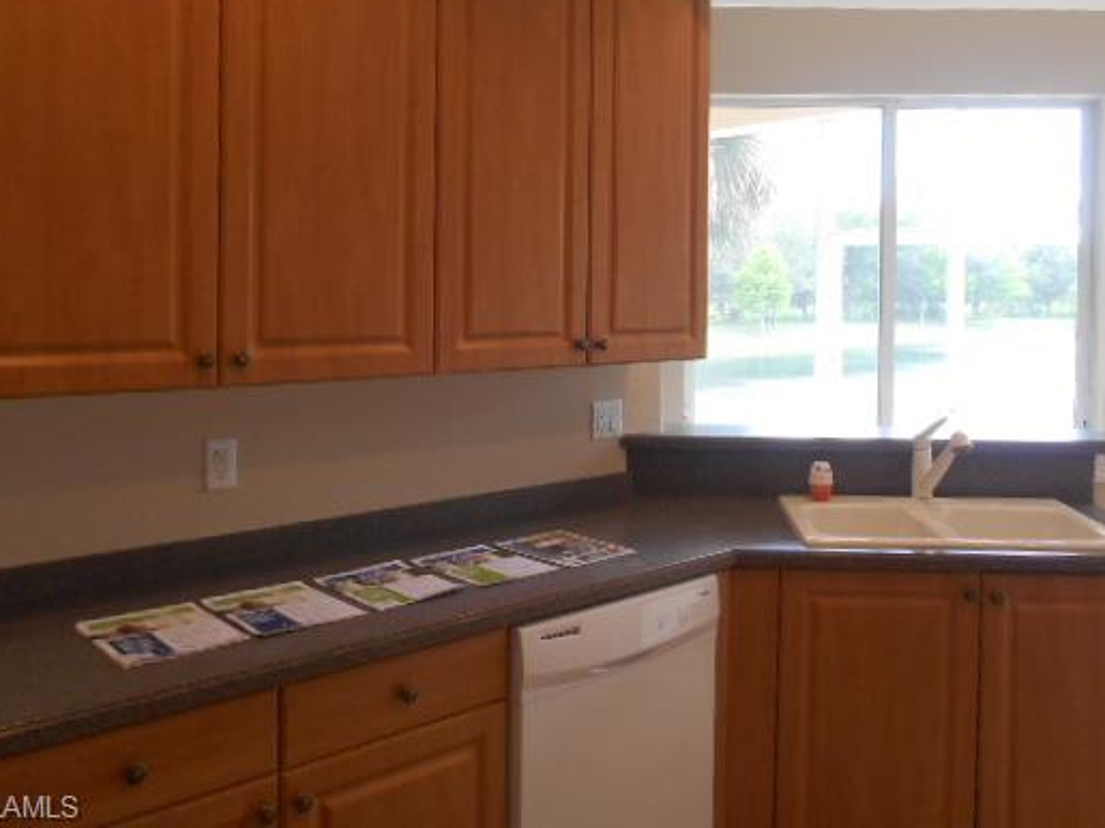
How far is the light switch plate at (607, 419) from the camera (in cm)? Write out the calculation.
Endpoints: (607, 399), (607, 438)
Actual size ≈ 11.9 cm
Apparent size = 438 − 399 = 39 px
Focal length ≈ 1030 px
Depth = focal length × actual size / apparent size = 1030 × 11.9 / 39 = 314.3 cm
